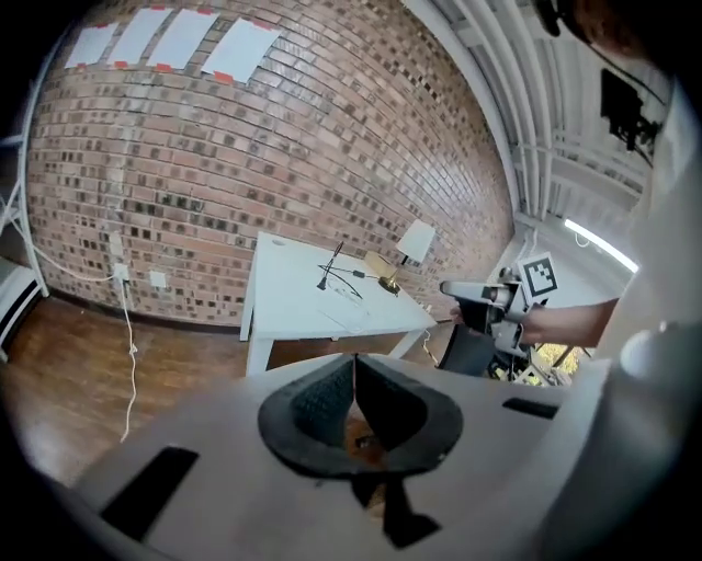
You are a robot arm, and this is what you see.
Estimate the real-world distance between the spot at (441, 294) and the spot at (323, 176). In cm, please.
I get 206.6 centimetres.
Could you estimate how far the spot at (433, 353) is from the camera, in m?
Roughly 1.904 metres.
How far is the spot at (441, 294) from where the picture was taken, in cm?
About 209.5 centimetres.
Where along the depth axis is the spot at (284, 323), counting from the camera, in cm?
Its depth is about 34.8 centimetres.
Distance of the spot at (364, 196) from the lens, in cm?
That's 87.7 centimetres.
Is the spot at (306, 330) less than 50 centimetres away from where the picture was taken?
Yes
